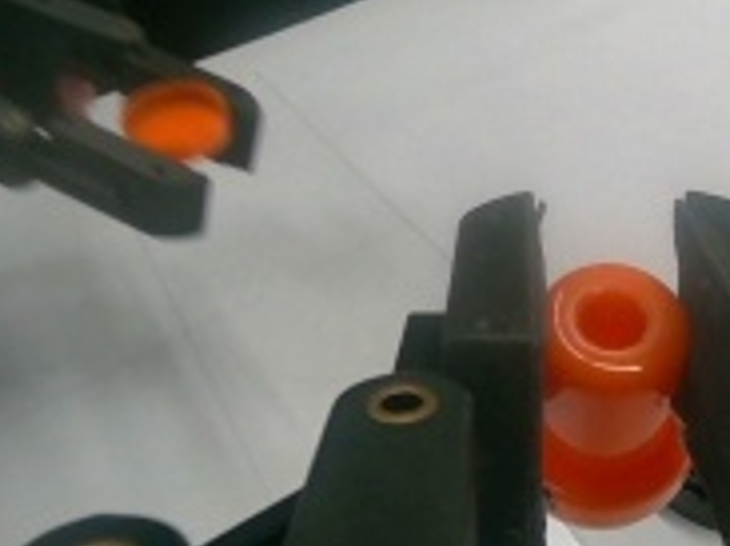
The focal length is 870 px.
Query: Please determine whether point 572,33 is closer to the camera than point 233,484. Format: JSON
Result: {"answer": false}
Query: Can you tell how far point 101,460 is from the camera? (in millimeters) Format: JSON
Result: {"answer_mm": 293}
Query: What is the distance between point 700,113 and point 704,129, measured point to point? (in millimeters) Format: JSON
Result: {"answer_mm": 13}
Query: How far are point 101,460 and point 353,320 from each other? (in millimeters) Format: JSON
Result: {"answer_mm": 89}
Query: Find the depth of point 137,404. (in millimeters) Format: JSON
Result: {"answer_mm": 309}
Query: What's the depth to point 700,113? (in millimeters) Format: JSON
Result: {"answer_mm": 350}
